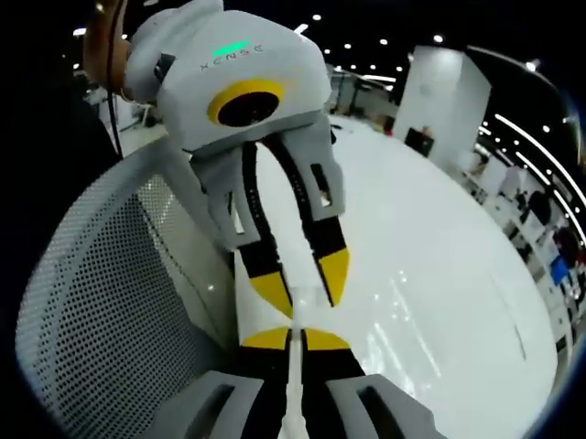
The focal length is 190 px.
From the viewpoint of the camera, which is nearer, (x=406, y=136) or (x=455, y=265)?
(x=455, y=265)

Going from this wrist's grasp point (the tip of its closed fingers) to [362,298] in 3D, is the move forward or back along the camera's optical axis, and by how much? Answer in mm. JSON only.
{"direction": "forward", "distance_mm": 102}

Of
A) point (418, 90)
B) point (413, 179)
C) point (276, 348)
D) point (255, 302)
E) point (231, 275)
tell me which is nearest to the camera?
point (276, 348)

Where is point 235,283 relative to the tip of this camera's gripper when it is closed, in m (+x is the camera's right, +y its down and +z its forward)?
(-0.081, 0.006, 0.091)

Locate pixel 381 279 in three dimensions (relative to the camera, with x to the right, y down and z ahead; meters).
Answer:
(0.127, 0.069, 0.257)

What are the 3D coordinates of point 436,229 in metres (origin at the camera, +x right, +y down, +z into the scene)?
(0.359, -0.007, 0.394)

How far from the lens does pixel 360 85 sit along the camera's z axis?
359.4 centimetres

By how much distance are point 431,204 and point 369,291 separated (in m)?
0.459

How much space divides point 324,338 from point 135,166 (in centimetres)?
21.0

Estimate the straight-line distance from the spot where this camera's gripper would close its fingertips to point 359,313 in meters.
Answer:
0.118

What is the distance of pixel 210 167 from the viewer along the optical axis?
10.5 centimetres

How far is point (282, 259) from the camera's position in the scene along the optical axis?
0.257 m

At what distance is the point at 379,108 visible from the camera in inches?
143.63

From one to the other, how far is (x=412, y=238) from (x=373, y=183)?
8.47 inches

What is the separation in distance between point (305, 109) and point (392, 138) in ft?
5.527

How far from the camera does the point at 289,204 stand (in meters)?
0.353

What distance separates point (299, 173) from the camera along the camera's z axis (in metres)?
0.112

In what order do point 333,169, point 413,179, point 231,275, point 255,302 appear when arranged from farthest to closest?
point 413,179 → point 231,275 → point 255,302 → point 333,169

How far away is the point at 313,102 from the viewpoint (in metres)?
0.070

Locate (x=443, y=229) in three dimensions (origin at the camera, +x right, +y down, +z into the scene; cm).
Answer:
(39.8, -0.7, 40.4)

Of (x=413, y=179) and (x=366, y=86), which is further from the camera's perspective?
(x=366, y=86)

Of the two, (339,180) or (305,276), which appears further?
(305,276)

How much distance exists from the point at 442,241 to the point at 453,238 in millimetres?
73

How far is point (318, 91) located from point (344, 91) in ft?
17.823

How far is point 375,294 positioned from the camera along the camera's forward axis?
0.772 ft

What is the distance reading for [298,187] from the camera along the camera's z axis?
120mm

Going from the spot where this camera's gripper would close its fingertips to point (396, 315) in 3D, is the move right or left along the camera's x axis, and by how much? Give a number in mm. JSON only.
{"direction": "right", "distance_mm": 124}
